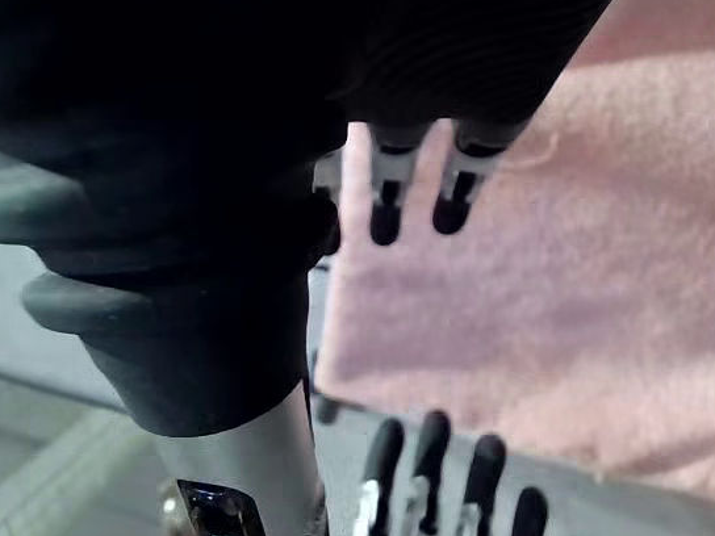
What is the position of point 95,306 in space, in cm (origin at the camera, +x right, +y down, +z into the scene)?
(-4.0, 0.6, 6.0)

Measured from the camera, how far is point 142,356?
2.66 inches

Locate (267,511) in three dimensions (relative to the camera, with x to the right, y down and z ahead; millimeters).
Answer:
(-23, 61, 97)

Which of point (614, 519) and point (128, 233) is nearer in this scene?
point (128, 233)

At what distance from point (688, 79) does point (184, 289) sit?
0.313 meters

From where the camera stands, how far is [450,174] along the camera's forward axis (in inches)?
5.68

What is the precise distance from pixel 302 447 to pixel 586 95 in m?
0.263

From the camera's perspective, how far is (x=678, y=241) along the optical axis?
254 millimetres

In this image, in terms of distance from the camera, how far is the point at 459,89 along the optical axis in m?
0.086

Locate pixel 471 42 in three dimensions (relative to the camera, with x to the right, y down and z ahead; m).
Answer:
(0.021, -0.041, 0.073)

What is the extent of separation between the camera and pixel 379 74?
76 mm

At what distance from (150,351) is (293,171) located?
0.039 m

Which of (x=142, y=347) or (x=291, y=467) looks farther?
(x=291, y=467)

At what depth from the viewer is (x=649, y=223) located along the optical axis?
0.844ft

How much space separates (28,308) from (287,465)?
0.065 meters

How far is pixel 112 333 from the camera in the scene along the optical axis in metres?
0.063

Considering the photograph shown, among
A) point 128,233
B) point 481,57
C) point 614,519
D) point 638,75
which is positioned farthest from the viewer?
point 614,519

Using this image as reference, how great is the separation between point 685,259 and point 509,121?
23.7 centimetres

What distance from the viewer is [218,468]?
0.086 metres

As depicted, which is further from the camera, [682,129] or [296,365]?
[682,129]

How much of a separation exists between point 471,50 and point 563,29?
0.057 feet

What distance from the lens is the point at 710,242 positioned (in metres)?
0.248

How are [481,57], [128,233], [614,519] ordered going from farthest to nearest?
1. [614,519]
2. [481,57]
3. [128,233]
